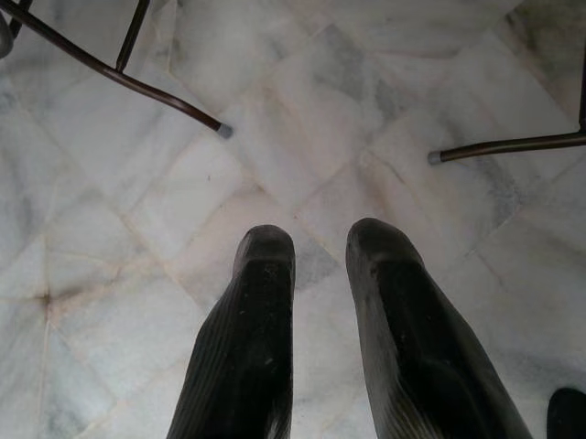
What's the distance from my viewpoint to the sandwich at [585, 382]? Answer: Not found
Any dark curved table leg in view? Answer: Yep
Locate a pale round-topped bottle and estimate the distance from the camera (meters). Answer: No pale round-topped bottle in this image
